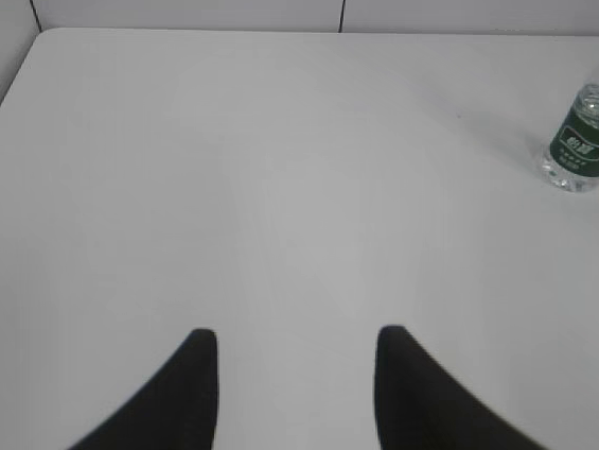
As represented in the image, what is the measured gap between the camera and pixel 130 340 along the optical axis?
1.295 feet

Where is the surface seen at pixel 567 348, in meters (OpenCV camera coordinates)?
(0.209, 0.096, 0.418)

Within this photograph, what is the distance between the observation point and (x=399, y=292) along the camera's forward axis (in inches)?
17.35

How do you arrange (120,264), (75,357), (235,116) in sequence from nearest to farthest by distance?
(75,357) < (120,264) < (235,116)

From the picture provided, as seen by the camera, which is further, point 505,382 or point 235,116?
point 235,116

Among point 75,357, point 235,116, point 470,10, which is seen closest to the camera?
point 75,357

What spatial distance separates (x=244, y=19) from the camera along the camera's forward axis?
69.8cm

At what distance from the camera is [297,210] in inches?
19.39

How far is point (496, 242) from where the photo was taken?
484 millimetres

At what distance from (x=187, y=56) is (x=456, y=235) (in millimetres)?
398

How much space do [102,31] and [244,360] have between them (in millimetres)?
509

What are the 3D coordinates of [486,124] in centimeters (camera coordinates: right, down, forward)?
(21.1, -11.4, 59.8)

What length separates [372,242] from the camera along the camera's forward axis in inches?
18.67

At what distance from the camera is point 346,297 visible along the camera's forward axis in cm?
43.4

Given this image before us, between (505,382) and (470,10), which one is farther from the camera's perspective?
(470,10)

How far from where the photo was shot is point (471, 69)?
0.67 meters

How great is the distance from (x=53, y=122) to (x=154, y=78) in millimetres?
129

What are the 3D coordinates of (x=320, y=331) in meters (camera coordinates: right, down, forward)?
(0.017, 0.083, 0.411)

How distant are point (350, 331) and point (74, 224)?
261 mm

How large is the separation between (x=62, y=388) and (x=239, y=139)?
0.974 ft

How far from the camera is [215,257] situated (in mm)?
450

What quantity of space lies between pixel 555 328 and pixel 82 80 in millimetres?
554

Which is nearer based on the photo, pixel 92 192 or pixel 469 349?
pixel 469 349
